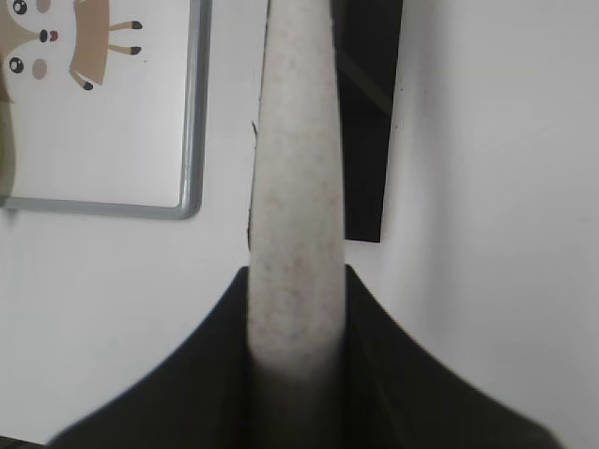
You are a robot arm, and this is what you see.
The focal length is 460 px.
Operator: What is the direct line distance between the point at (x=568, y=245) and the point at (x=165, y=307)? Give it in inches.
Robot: 9.5 inches
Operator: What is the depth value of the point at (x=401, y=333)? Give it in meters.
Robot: 0.086 meters
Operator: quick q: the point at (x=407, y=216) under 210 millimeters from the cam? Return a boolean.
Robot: false
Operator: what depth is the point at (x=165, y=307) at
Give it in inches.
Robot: 11.8 inches
